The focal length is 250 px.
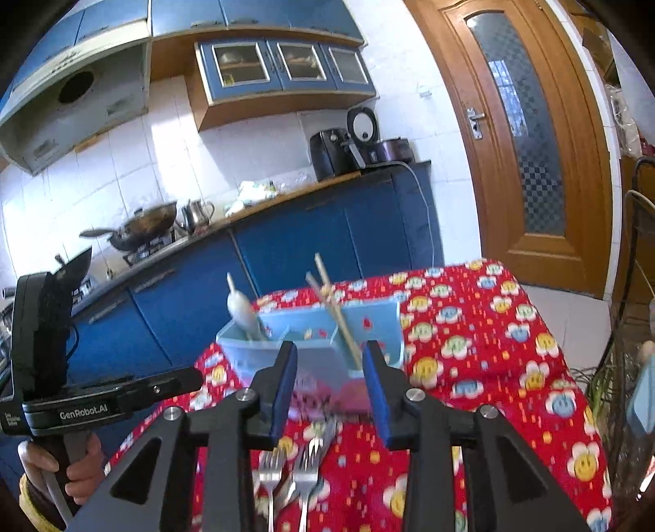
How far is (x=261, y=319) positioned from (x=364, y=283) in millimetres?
276

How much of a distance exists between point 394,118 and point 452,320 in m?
1.534

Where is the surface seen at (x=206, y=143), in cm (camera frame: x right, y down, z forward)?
(-63.5, -73.0, 104.3)

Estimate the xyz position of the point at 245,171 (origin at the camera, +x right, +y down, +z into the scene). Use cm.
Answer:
(-45.0, -60.7, 120.5)

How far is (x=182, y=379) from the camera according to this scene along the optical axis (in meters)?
0.147

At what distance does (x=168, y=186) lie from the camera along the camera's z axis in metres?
0.977

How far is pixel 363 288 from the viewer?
49.9 centimetres

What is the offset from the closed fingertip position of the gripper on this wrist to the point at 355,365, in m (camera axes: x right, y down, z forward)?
(0.027, 0.049, 0.123)

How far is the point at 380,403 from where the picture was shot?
7.9 cm

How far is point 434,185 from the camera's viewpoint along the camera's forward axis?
1.393 meters

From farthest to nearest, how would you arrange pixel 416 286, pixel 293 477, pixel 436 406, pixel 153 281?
1. pixel 153 281
2. pixel 416 286
3. pixel 293 477
4. pixel 436 406

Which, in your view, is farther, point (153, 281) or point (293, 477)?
point (153, 281)

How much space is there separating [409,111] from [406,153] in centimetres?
30.9

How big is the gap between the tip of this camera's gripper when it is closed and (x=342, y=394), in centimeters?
11.1

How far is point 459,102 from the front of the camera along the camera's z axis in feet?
3.143

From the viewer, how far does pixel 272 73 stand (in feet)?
2.868

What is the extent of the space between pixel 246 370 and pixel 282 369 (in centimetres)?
18.0

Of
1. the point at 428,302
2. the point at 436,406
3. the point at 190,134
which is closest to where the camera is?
the point at 436,406

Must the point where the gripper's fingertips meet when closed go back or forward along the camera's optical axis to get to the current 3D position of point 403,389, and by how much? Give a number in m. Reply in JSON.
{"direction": "back", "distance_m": 0.048}

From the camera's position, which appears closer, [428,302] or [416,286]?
[428,302]

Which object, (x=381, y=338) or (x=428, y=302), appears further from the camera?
(x=428, y=302)

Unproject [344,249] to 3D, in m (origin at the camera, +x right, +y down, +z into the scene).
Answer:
(0.067, -0.146, 1.046)

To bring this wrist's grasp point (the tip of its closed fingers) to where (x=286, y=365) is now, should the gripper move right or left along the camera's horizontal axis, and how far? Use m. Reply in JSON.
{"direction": "left", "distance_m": 0.018}

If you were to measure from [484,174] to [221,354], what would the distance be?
4.724 ft

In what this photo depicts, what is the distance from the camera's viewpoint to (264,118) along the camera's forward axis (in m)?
1.195

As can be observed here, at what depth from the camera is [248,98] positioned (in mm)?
865

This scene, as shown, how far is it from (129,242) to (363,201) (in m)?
0.971
